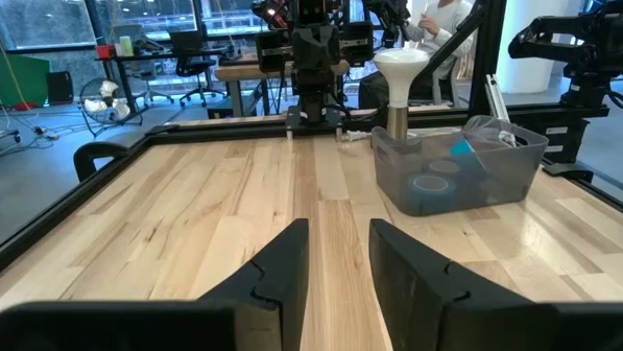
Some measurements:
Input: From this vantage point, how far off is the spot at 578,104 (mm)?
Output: 737 mm or so.
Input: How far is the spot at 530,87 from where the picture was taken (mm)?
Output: Looks like 3843 mm.
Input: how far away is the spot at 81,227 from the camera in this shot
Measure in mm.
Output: Estimated at 448 mm.
